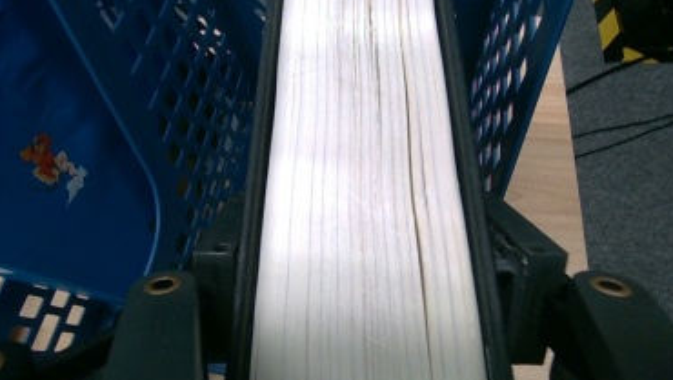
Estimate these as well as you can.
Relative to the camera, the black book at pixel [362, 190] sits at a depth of 7.9 cm.
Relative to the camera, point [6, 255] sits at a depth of 15.8 cm.
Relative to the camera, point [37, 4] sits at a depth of 15.5 cm.
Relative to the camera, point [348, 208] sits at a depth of 7.8 cm.
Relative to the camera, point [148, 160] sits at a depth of 19.2 cm.
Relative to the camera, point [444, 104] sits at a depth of 8.5 cm.
